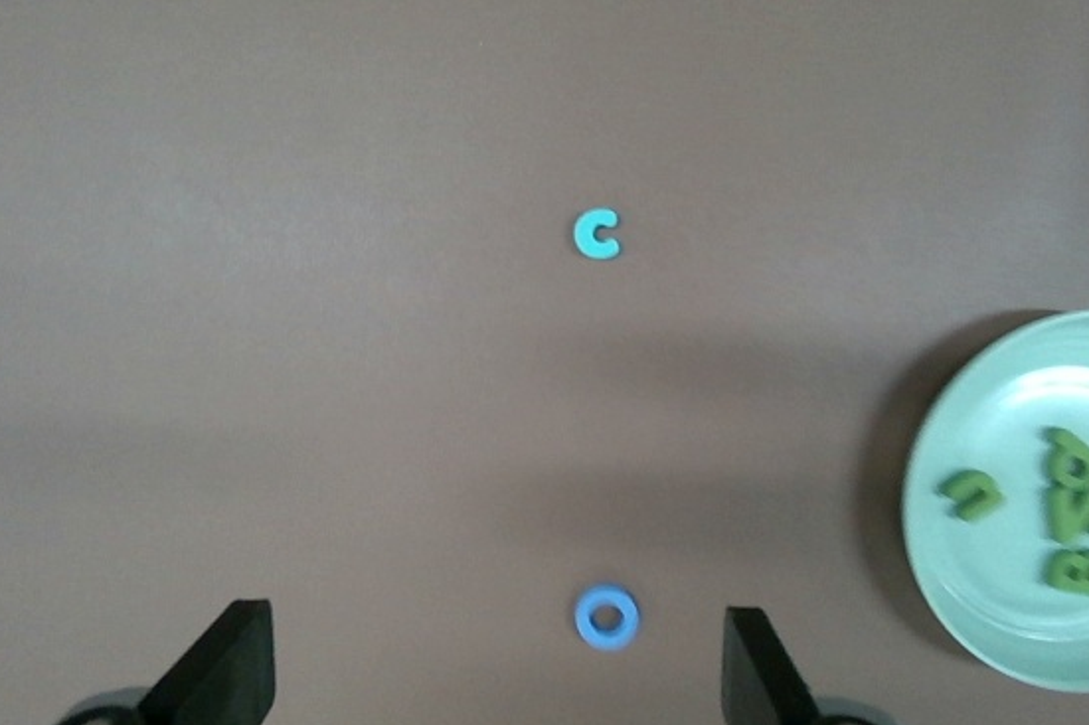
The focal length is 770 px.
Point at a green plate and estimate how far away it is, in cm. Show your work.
Pixel: (1088, 374)
Edges: (1038, 321), (1038, 684)
Size in the image = 684 - 321 = 363 px
Actual size ~ 19.2 cm
Depth = focal length * actual size / size in the image = 770 * 19.2 / 363 = 40.7 cm
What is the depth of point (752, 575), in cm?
40.9
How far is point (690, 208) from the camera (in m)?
0.394
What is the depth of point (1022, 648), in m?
0.404
